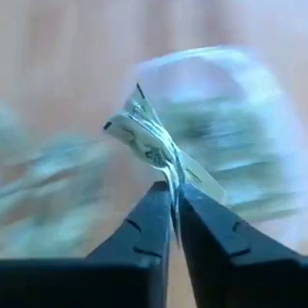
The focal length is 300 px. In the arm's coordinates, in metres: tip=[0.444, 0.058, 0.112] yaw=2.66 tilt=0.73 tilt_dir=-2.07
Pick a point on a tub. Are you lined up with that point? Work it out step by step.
Tub: pixel (217, 132)
Where the gripper would land if lowered vertically: (156, 226)
Gap right in the image ~ 0.048 m
Gap up in the image ~ 0.072 m
Image right, in the arm's axes = (cos(yaw), sin(yaw)) = (cos(2.66), sin(2.66)) = (-0.886, 0.463)
Image up, in the arm's axes = (-sin(yaw), cos(yaw)) = (-0.463, -0.886)
Move = gap right * image right + gap up * image up = 0.048 * (-0.886, 0.463) + 0.072 * (-0.463, -0.886) = (-0.076, -0.042) m
Target = tip + move = (0.444, 0.058) + (-0.076, -0.042) = (0.368, 0.016) m
Distance to move = sqrt((-0.076)**2 + (-0.042)**2) = 0.087 m
Lined up (within 0.02 m)? 0.087 >= 0.02, so no
